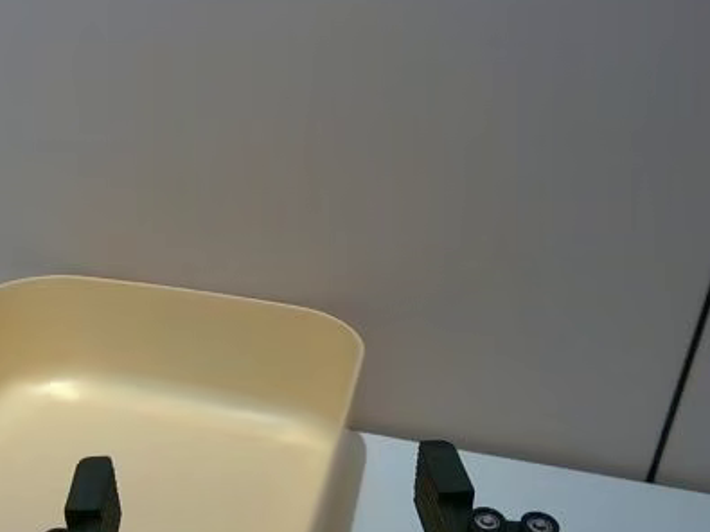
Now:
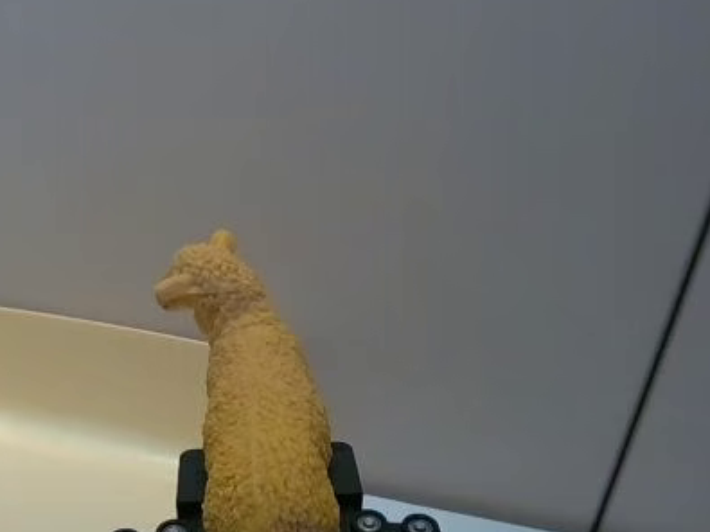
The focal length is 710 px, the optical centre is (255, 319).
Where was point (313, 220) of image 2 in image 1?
[378, 185]
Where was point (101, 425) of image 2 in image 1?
[183, 384]
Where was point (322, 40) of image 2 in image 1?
[385, 18]
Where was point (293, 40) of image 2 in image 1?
[359, 20]
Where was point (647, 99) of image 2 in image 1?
[690, 58]
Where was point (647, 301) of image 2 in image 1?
[696, 249]
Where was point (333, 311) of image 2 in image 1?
[398, 271]
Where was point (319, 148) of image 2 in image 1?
[383, 118]
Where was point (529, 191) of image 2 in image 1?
[580, 149]
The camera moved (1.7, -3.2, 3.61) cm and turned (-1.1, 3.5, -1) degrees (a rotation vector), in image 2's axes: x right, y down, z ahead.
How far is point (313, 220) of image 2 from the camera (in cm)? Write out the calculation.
In image 1: (378, 185)
Lens distortion: small
With the camera's turn undone = (378, 185) rotated by (1.1, -3.5, 1) degrees = (337, 174)
Disparity in y = 174 - 220 = -46 px
Pixels from centre = 174 - 319 = -145 px
Depth = (focal length * move down - pixels from centre * move ahead) / disparity = (710 * (-3.2) - (-145) * 3.61) / (-46) = (-2272 - (-523.45)) / (-46) = -1748.55 / (-46) = 38.0 cm
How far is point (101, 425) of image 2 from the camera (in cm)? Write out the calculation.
In image 1: (183, 384)
Lens distortion: small
With the camera's turn undone = (183, 384) rotated by (1.1, -3.5, 1) degrees = (138, 369)
Disparity in y = 369 - 425 = -56 px
Pixels from centre = 369 - 319 = 50 px
Depth = (focal length * move down - pixels from centre * move ahead) / disparity = (710 * (-3.2) - 50 * 3.61) / (-56) = (-2272 - 180.5) / (-56) = -2452.5 / (-56) = 43.8 cm
